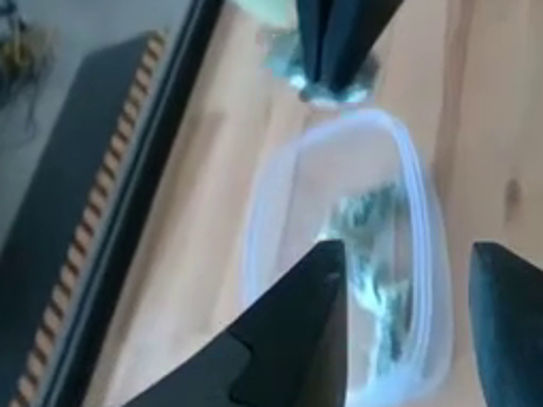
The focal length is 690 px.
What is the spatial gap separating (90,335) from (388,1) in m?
0.338

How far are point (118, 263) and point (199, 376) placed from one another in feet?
1.441

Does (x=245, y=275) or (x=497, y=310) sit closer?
(x=497, y=310)

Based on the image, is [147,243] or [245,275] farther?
[147,243]

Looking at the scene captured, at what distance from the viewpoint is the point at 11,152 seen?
9.130 feet

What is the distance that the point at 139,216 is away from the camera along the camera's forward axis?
1.666 ft

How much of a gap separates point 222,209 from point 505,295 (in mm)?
380

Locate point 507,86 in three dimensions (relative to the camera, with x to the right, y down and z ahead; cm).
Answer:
(12.5, -6.2, 35.1)

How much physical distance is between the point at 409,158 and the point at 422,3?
147 millimetres

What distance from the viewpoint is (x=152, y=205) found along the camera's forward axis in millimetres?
513

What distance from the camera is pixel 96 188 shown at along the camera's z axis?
2.245 m

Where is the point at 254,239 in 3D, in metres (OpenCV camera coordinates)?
(-0.009, 0.021, 0.427)

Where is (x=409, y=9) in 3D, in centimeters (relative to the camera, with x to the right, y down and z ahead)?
(8.8, -12.3, 42.5)

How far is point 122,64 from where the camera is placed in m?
2.506

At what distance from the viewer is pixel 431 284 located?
294 millimetres

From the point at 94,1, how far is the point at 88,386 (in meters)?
2.748

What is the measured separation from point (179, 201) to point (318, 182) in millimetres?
122

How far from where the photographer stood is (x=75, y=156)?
2429 millimetres

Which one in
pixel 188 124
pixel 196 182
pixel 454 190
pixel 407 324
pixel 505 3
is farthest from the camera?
pixel 188 124

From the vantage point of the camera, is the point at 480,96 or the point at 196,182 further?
the point at 196,182

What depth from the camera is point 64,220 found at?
2.293 metres

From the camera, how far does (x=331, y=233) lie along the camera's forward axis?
384 millimetres

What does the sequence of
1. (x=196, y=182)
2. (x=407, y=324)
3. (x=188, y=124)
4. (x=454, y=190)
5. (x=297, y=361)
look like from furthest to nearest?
(x=188, y=124) → (x=196, y=182) → (x=454, y=190) → (x=407, y=324) → (x=297, y=361)
